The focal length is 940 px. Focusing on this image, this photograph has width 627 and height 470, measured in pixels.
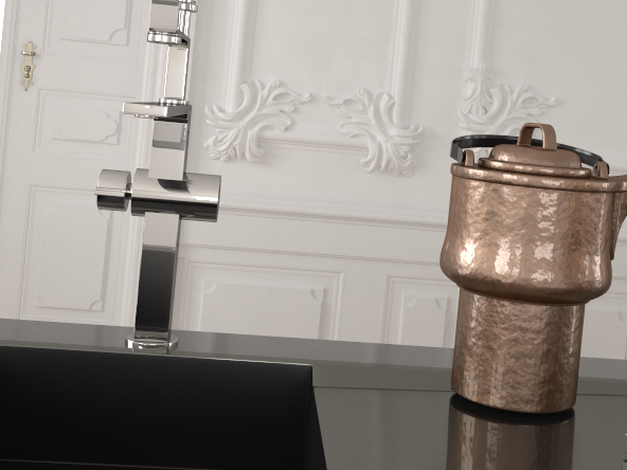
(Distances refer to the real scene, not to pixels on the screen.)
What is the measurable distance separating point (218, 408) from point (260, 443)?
58 mm

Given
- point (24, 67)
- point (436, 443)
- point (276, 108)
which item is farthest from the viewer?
point (24, 67)

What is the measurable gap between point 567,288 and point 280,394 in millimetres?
327

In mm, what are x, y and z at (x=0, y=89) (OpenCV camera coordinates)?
(-1278, -597, 3864)

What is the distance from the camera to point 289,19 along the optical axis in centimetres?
334

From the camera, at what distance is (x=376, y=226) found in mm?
3445

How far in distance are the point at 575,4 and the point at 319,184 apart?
3.84 feet

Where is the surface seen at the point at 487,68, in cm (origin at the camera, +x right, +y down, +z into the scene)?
(64, -61, 339)

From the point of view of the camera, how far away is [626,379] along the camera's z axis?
1.07m

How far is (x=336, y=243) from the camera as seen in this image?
11.3ft

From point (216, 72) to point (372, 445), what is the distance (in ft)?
8.75

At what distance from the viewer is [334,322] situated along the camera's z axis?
3.50m

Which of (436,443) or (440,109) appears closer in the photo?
(436,443)

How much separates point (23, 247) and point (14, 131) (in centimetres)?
48

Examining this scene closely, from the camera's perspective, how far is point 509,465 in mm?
798

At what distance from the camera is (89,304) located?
158 inches

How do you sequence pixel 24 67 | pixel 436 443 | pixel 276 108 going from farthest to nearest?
1. pixel 24 67
2. pixel 276 108
3. pixel 436 443

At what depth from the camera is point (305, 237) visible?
3430 millimetres

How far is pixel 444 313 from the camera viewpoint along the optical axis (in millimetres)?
3502

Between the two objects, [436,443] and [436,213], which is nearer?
[436,443]

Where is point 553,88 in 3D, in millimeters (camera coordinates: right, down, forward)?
(898, -545, 3425)

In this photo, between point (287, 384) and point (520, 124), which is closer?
point (287, 384)

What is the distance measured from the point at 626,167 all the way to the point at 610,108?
230mm
